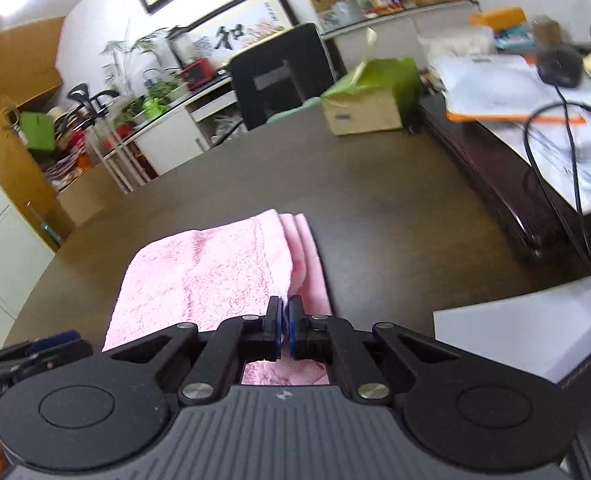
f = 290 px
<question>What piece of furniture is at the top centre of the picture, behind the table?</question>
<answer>It is a black chair.</answer>
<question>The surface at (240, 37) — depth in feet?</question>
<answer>Close to 5.2 ft.</answer>
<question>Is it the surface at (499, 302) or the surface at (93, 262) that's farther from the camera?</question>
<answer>The farther one is the surface at (93, 262).</answer>
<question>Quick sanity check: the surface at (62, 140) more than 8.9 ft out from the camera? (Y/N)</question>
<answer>N.</answer>
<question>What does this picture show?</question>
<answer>A black robot gripper is at a folded pink towel on a dark table, with a black chair and a cluttered room in the background.</answer>
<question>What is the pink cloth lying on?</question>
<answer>The pink cloth is lying on a dark brown table.</answer>
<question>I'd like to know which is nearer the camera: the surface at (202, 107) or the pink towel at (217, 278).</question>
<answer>It's the pink towel at (217, 278).</answer>
